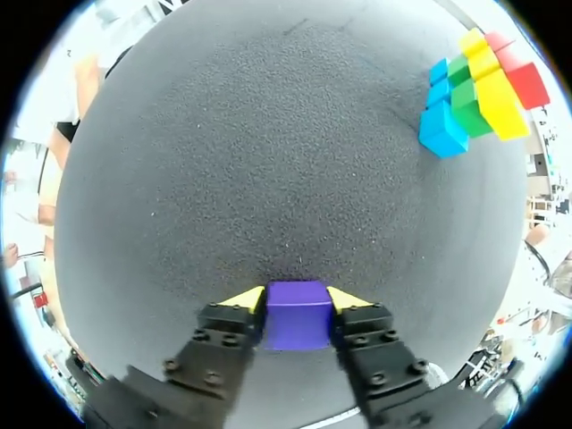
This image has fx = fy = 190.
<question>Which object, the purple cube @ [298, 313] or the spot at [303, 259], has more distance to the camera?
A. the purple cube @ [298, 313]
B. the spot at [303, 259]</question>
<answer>B</answer>
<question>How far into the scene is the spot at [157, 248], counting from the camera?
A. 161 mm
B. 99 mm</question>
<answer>B</answer>
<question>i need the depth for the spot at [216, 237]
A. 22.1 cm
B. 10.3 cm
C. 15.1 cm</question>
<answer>B</answer>
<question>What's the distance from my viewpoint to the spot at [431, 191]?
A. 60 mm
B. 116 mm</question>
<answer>B</answer>
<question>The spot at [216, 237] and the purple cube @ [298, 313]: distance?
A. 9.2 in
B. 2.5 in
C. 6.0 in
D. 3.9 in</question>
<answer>B</answer>
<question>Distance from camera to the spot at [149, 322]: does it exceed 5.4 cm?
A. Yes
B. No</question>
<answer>A</answer>
